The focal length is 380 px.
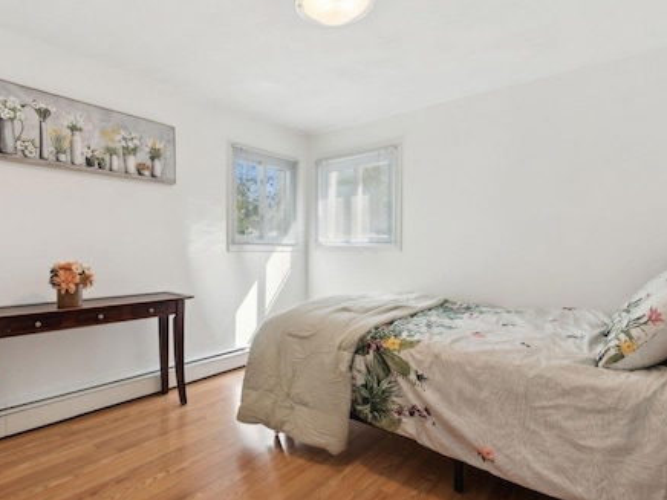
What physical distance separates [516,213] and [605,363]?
1740mm

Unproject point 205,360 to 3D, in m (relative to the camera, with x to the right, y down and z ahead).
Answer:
(-1.11, 0.94, 3.09)

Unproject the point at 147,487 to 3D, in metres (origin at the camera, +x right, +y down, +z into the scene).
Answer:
(-0.87, 1.10, 1.64)

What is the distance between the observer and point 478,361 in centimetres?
173

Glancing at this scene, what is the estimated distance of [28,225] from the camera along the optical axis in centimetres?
207

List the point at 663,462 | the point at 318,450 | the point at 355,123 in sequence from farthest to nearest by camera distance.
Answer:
the point at 355,123, the point at 318,450, the point at 663,462

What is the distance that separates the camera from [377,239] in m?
3.79

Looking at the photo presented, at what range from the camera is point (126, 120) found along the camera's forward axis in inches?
100

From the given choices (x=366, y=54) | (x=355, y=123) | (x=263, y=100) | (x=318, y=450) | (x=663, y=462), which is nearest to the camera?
(x=663, y=462)

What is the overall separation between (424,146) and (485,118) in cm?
51

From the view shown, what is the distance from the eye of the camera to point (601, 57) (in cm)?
275

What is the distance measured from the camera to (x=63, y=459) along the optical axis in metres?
1.80

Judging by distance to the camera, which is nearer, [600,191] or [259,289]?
[600,191]

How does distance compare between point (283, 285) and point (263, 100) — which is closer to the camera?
point (263, 100)

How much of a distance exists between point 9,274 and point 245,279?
187cm

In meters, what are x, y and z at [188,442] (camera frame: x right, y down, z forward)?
(-0.84, 1.10, 2.06)

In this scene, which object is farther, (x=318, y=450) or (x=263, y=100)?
(x=263, y=100)

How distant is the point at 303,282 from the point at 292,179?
1.14 m

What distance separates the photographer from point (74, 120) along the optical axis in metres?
2.27

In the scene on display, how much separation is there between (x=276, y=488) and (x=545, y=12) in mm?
2744

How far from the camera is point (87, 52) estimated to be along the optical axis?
2.28 m

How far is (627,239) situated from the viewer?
2771mm

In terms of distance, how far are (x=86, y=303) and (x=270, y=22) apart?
1973 millimetres
